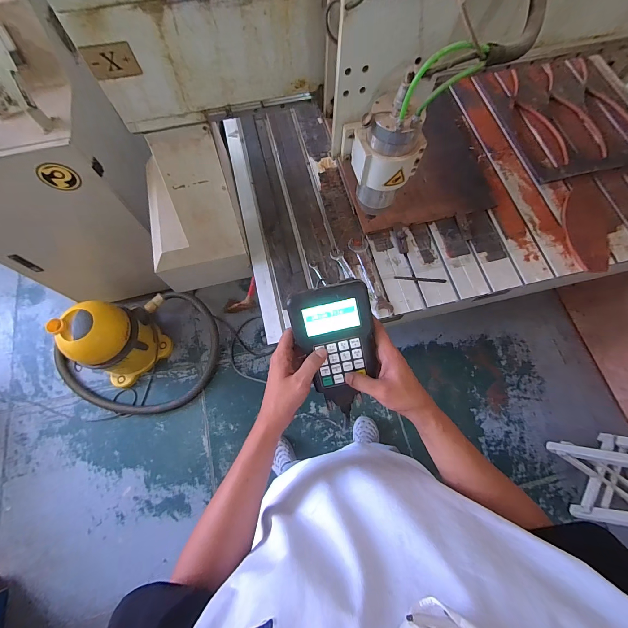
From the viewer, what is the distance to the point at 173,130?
678 millimetres

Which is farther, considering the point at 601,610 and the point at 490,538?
the point at 490,538

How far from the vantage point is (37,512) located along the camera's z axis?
1332 mm

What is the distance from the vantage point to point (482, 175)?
38.88 inches

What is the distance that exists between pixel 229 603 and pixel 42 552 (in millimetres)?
1646

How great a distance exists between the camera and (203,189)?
0.76 metres

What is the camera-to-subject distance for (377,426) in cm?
139.1

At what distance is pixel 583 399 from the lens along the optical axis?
4.859ft

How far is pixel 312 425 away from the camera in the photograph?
1.44 metres

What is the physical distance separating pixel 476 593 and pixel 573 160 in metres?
1.29

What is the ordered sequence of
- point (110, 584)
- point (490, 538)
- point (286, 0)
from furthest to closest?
point (110, 584)
point (286, 0)
point (490, 538)

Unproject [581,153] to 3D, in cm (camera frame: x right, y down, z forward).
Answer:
(89.8, -54.0, 101.1)

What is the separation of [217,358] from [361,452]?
117.5 centimetres

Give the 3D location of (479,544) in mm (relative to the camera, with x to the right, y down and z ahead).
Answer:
(146, 203, 266)

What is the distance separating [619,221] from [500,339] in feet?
2.52

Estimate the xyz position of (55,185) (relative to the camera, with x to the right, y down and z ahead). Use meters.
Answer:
(-0.757, -0.376, 0.881)

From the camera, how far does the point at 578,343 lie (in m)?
1.55

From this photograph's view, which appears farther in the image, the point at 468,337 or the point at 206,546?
the point at 468,337

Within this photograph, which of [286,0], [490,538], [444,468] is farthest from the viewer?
[286,0]

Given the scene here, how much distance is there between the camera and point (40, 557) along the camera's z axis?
126.4cm

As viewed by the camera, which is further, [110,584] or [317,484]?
[110,584]

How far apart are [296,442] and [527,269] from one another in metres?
1.15

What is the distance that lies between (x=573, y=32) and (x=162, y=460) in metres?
1.97
